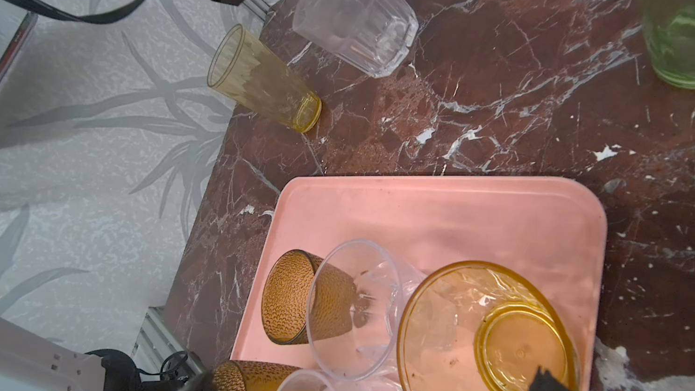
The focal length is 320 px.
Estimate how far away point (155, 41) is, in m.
0.680
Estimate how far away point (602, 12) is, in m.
0.251
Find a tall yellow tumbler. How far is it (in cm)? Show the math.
Position in the image: (267, 81)
Endpoints: (253, 110), (280, 61)
Apparent span = √((280 − 253)² + (110 − 61)²) = 56 px
Actual span ≈ 7.2 cm
Depth = focal length × actual span / apparent span = 320 × 7.2 / 56 = 41.1 cm
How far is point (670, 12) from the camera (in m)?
0.161
